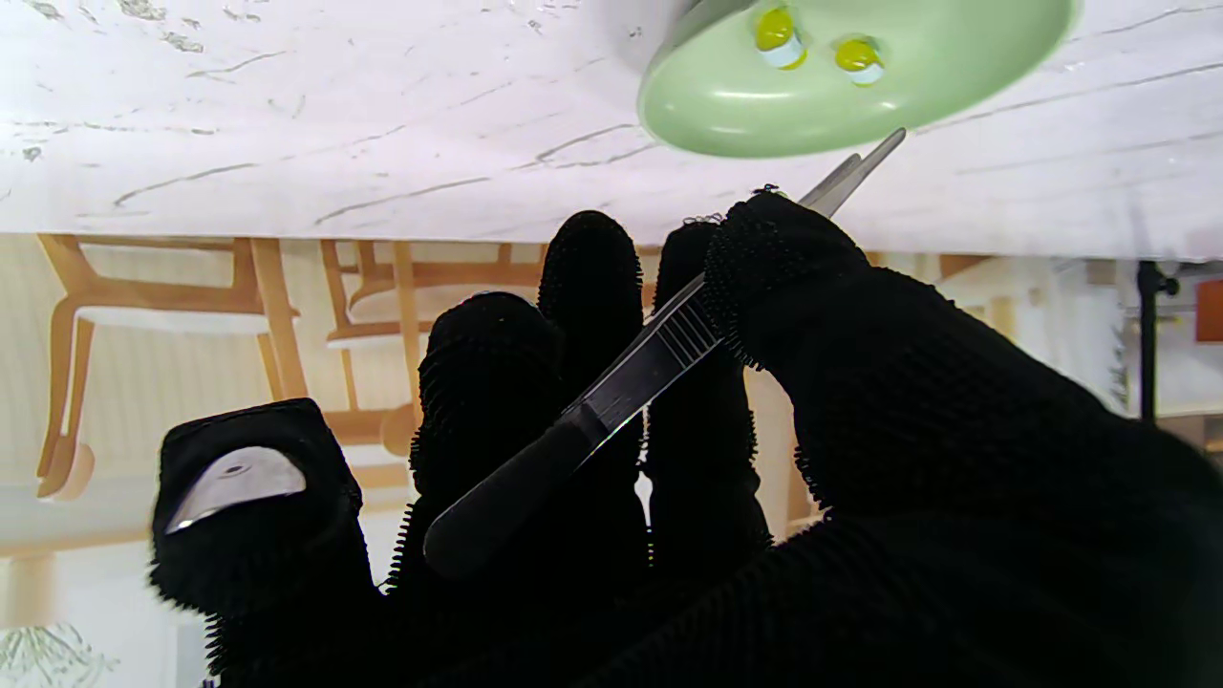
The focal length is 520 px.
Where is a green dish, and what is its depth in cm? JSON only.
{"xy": [723, 106], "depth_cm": 15.9}
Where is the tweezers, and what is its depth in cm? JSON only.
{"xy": [490, 512], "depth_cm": 8.7}
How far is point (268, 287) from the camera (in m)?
0.404
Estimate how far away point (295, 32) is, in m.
0.136
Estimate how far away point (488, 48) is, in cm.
14.7
